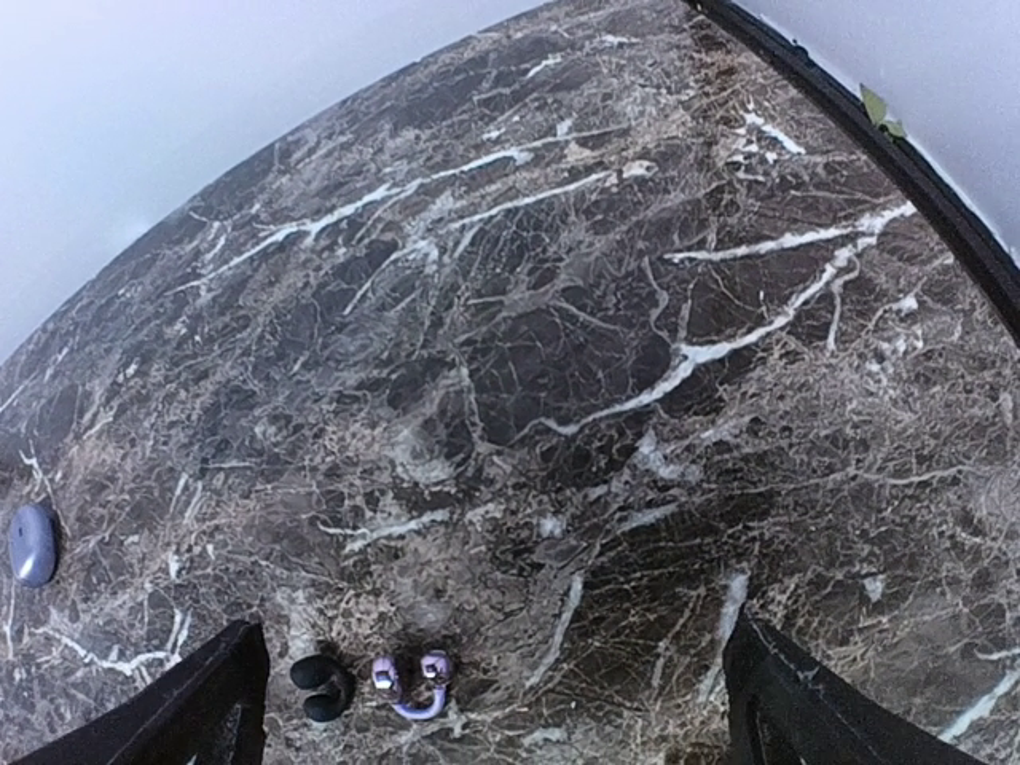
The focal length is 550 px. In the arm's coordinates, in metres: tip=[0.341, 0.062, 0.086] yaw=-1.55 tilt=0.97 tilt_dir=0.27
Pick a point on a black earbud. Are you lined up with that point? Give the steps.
Black earbud: at (316, 670)
Spot straight below the gripper: (581, 653)
Offset right in the image: about -0.096 m
Offset up in the image: about -0.009 m
Image right, in the arm's axes = (cos(yaw), sin(yaw)) = (cos(-1.55), sin(-1.55)) = (0.021, -1.000)
Image up, in the arm's axes = (-sin(yaw), cos(yaw)) = (1.000, 0.021)
Move = offset right * image right + offset up * image up = -0.096 * (0.021, -1.000) + (-0.009) * (1.000, 0.021) = (-0.011, 0.096) m
Goal = tip + move = (0.341, 0.062) + (-0.011, 0.096) = (0.330, 0.158) m
Length of the move = sqrt((-0.011)^2 + 0.096^2) = 0.097 m
Lined up (within 0.02 m)? 0.097 >= 0.02, so no
